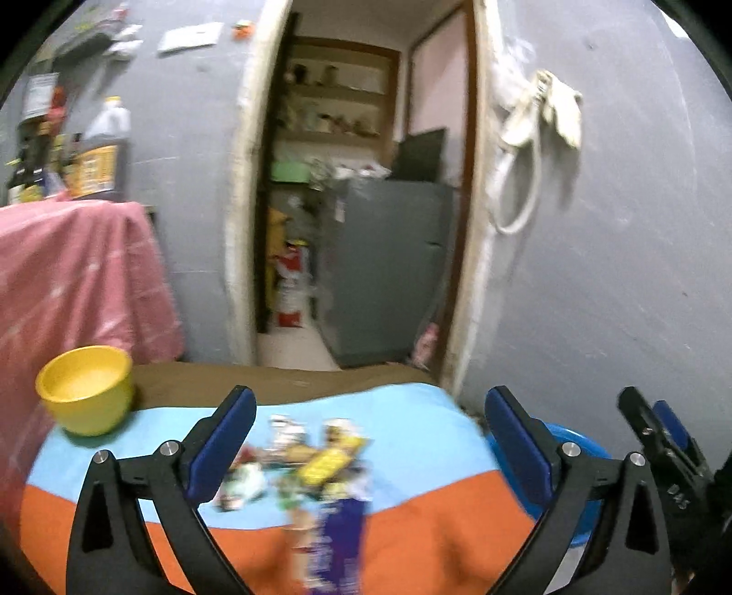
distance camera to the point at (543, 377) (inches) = 27.7
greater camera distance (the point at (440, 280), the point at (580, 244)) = point at (440, 280)
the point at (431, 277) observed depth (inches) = 48.9
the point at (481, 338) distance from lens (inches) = 37.0
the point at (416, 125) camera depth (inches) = 59.4
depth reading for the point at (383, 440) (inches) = 10.3
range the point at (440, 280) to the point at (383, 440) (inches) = 42.6
